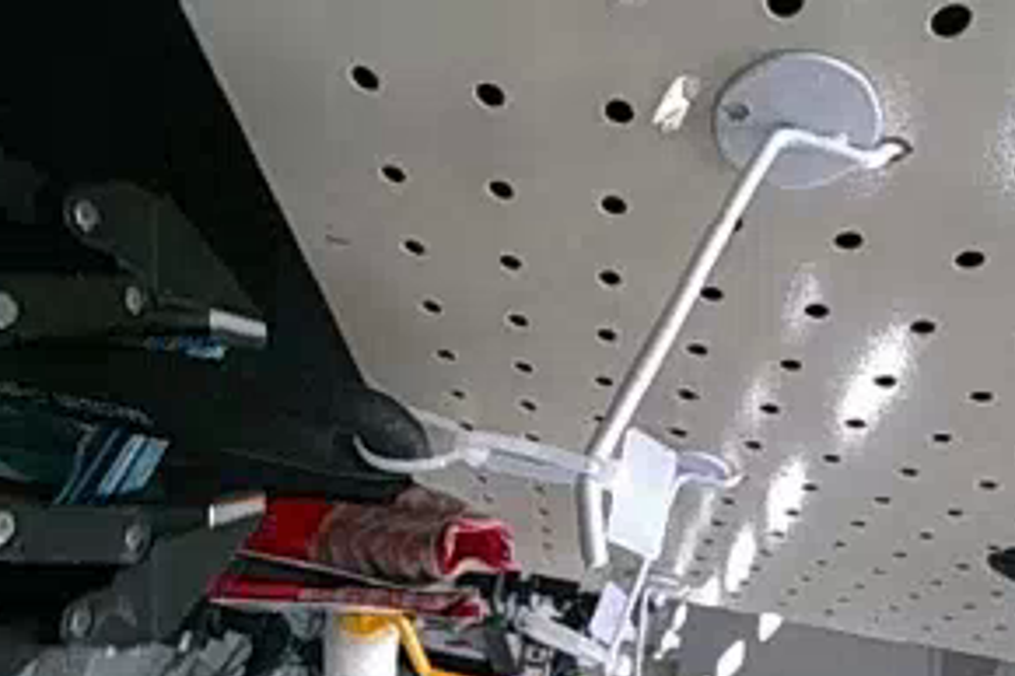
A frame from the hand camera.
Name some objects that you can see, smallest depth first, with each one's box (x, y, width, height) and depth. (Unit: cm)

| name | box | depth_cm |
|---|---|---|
| white zip tie | [354, 410, 258, 73] | 12.2 |
| red cloth | [242, 487, 276, 98] | 24.4 |

